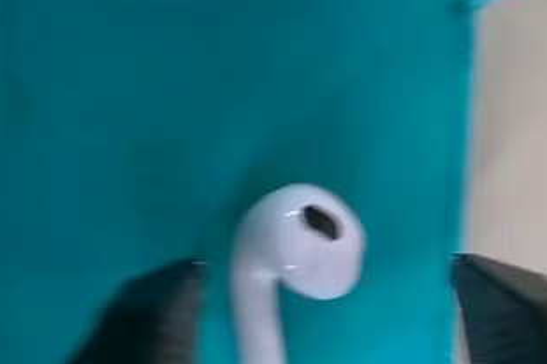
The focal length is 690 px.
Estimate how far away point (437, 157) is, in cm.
11.3
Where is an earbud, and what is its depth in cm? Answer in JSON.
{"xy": [301, 241], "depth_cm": 9.9}
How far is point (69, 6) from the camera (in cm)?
10.4
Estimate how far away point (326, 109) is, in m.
0.111
